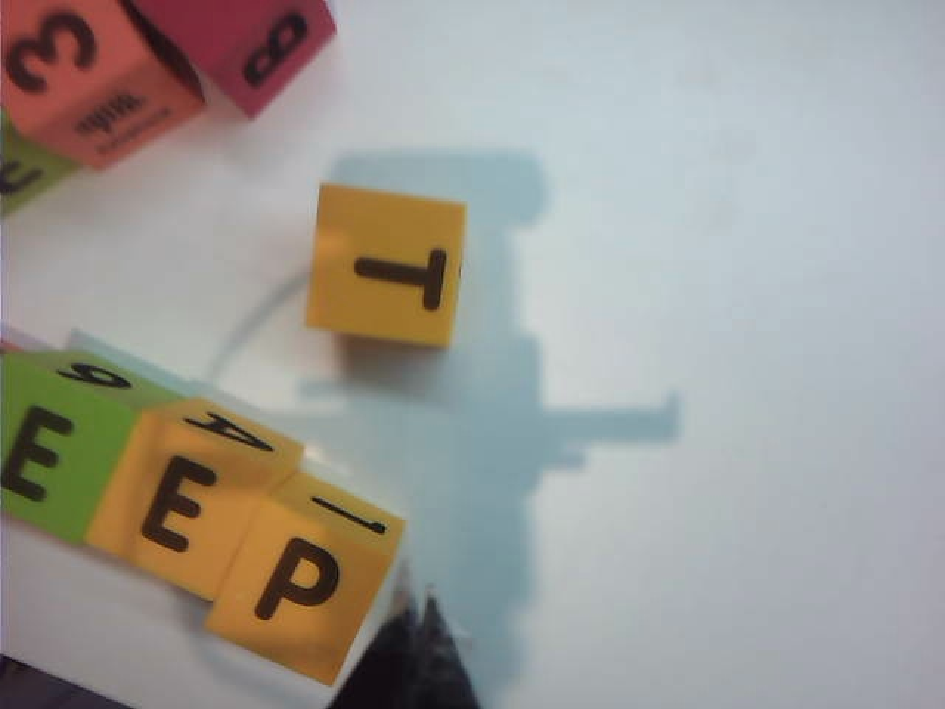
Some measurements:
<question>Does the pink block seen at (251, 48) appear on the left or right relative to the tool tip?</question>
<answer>left</answer>
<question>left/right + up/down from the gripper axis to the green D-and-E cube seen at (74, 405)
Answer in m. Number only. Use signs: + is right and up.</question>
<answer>-0.132, -0.054</answer>
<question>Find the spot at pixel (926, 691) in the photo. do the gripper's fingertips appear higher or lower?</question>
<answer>higher</answer>
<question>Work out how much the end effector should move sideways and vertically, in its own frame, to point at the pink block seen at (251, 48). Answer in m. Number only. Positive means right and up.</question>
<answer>-0.075, 0.049</answer>
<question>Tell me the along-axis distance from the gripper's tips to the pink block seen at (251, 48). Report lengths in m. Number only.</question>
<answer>0.192</answer>
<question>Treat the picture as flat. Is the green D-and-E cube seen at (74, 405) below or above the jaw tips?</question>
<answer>above</answer>
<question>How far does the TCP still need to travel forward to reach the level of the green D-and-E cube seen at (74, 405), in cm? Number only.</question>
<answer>12.2</answer>
